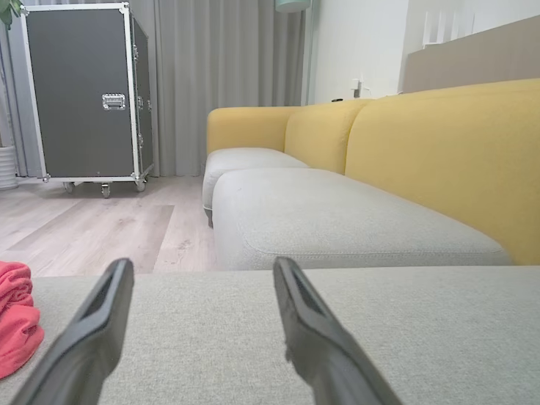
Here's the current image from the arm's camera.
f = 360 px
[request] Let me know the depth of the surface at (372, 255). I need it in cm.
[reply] Its depth is about 74.1 cm.
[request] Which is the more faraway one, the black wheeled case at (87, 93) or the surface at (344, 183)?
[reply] The more distant is the black wheeled case at (87, 93).
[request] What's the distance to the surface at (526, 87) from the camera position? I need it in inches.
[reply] Maybe 37.1 in.
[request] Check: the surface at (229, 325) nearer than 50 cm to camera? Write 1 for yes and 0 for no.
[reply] 1
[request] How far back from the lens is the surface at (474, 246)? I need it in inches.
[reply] Somewhere near 31.7 in.
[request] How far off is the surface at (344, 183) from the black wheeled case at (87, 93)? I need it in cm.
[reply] It comes to 196.6 cm.
